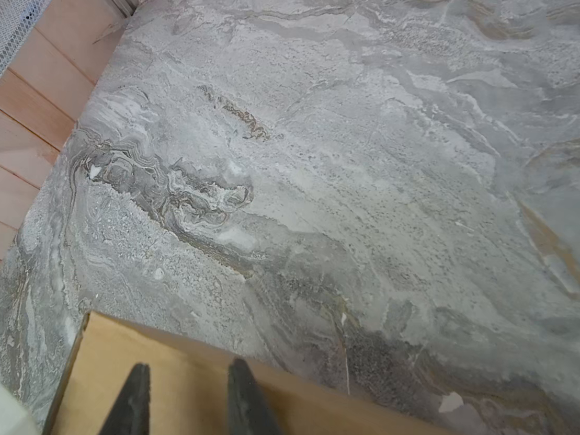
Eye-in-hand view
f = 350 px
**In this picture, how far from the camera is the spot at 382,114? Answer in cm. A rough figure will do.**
30 cm

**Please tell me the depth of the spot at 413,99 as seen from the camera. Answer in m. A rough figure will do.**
0.29 m

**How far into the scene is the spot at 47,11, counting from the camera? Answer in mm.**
438 mm

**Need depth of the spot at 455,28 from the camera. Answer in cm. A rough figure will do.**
31 cm

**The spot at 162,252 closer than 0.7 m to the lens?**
yes

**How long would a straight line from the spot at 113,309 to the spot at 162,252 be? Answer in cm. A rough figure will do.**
7 cm

